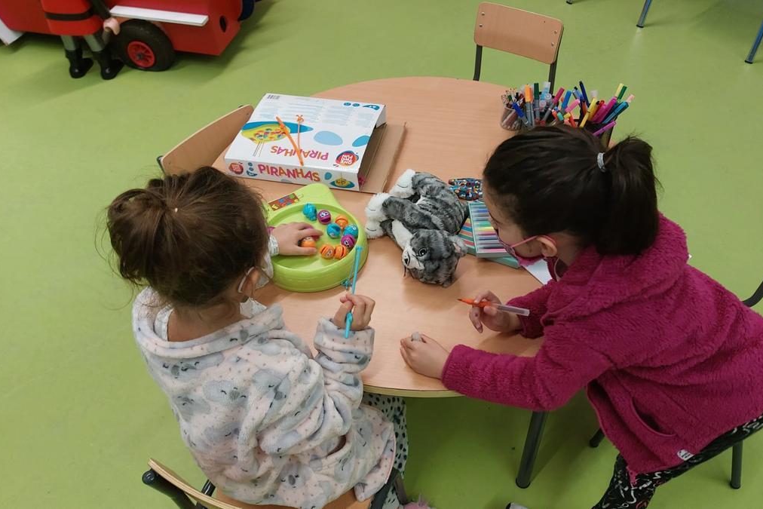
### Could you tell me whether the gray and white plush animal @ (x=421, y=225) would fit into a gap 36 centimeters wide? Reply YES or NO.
YES.

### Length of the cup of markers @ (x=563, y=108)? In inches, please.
8.8 inches.

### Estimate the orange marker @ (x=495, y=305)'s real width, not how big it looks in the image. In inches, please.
0.4 inches.

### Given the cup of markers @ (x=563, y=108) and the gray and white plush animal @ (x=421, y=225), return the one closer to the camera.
The gray and white plush animal.

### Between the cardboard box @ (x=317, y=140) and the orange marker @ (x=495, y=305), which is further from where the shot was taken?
The cardboard box.

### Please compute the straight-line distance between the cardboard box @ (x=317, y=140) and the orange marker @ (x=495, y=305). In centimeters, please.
48.5 centimeters.

